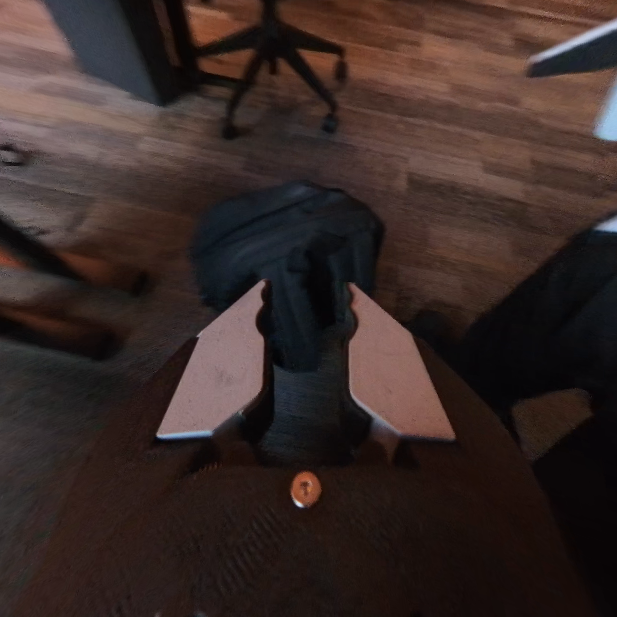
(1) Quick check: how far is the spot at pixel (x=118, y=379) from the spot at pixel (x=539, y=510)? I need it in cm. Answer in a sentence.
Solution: They're about 78.9 cm apart.
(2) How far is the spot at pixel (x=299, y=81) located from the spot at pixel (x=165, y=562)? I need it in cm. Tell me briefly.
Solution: Best guess: 154.2 cm.
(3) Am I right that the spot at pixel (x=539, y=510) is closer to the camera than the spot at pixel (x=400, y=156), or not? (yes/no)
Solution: Yes.
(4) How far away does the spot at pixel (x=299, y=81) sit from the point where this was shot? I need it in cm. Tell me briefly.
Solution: Estimated at 116.1 cm.
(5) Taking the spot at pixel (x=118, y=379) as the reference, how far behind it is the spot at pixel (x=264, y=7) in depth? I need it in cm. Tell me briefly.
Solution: Estimated 15.4 cm.
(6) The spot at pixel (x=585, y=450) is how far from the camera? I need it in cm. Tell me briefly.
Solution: Depth: 25.8 cm.
